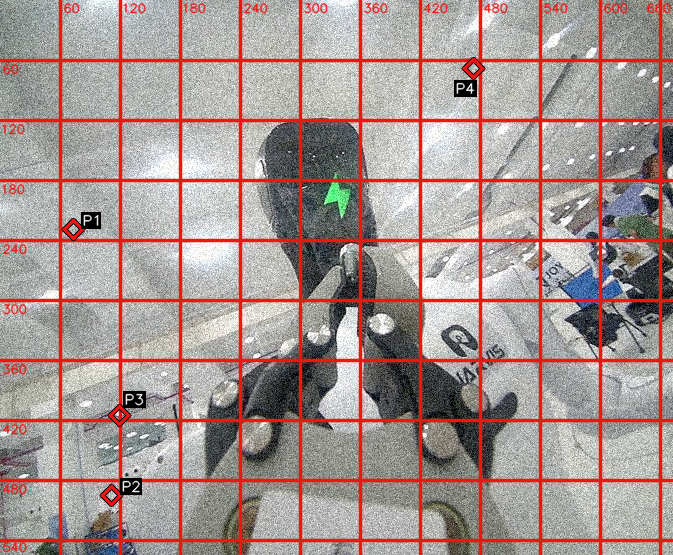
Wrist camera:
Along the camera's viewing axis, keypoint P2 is 3.62 m out.
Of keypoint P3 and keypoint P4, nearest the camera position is keypoint P4.
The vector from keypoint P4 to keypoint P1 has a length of 5.41 m.
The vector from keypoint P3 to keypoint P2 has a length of 1.28 m.
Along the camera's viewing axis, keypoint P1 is 2.57 m out.
